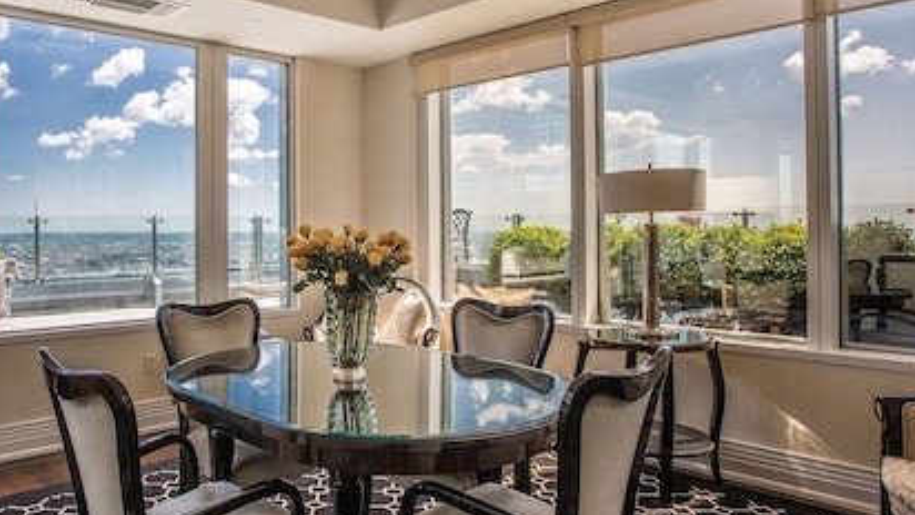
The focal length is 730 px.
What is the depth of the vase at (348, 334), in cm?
255.5
